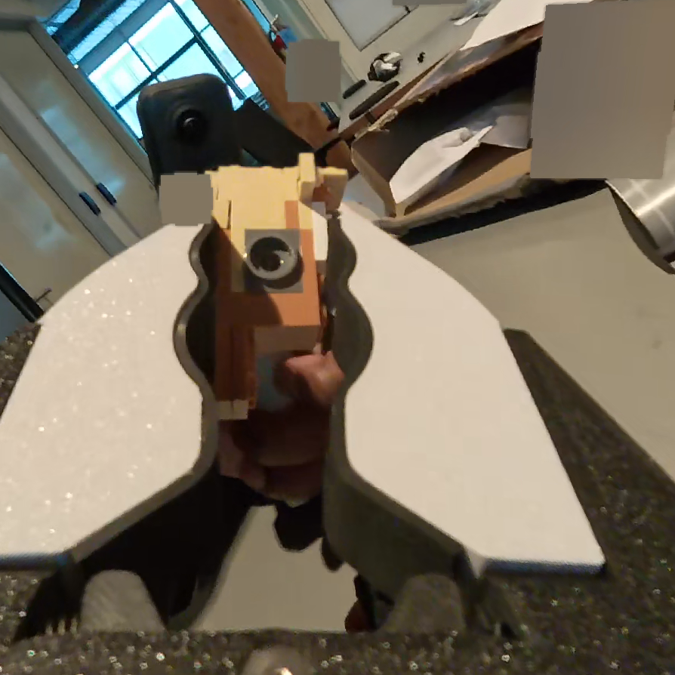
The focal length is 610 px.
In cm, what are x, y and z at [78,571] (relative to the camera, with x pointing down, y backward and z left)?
(2.4, -6.3, 2.7)

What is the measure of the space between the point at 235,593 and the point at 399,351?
21.8 cm

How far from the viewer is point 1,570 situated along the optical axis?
6.2 centimetres

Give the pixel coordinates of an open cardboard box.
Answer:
[528, 89]

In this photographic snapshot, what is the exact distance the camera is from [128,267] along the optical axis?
0.103 metres

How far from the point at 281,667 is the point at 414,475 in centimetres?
2.7

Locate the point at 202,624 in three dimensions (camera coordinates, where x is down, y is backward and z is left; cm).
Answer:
(12.0, -27.1, 6.1)

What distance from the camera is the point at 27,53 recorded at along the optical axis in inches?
145.61

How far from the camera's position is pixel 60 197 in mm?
3170

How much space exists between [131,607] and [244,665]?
1.3 centimetres

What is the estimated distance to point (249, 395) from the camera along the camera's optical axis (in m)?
0.128

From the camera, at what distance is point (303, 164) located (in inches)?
5.57

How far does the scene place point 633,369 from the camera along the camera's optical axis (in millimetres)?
236

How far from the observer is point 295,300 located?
0.438ft
